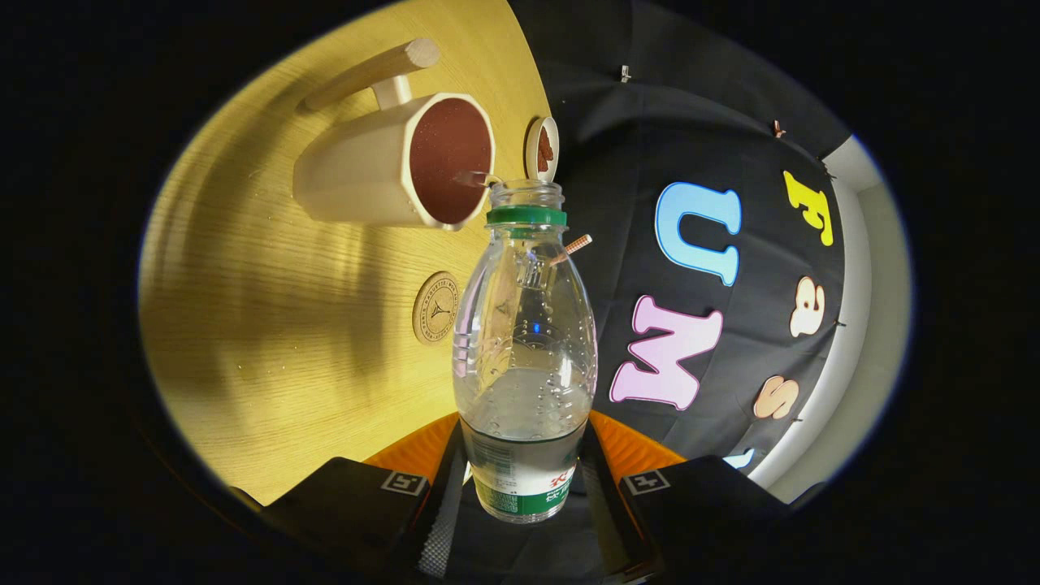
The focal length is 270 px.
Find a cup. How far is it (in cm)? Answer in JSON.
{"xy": [397, 162], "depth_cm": 6.8}
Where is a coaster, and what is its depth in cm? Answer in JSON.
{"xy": [435, 308], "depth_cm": 29.8}
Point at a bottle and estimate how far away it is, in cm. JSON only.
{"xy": [524, 349], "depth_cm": 9.0}
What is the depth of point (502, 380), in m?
0.091
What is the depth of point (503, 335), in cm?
9.0
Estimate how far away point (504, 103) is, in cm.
32.1
